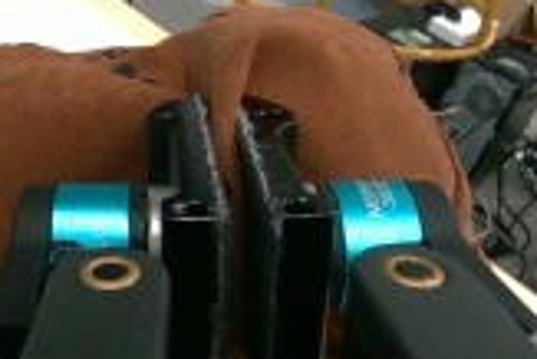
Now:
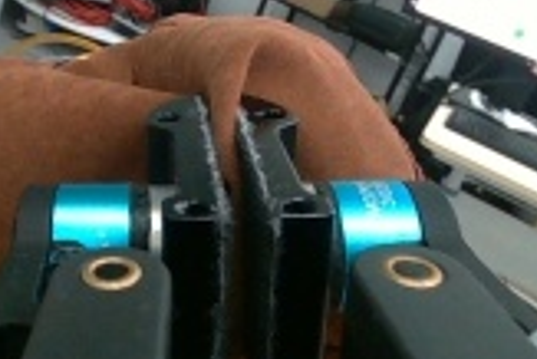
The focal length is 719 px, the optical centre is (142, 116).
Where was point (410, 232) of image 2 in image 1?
on the gripper
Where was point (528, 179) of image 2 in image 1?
out of view
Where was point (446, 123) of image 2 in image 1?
out of view
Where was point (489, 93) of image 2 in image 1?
out of view
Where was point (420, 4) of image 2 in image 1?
out of view
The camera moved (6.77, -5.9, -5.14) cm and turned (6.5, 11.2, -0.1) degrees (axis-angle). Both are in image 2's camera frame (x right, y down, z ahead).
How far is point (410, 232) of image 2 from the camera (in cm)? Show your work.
Same point in image 1: it moves with the camera, so can't triangulate
Estimated depth ≈ 8.2 cm
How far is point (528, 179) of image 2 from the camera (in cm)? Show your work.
Same point in image 1: out of view, so can't triangulate
Estimated depth ≈ 132.1 cm
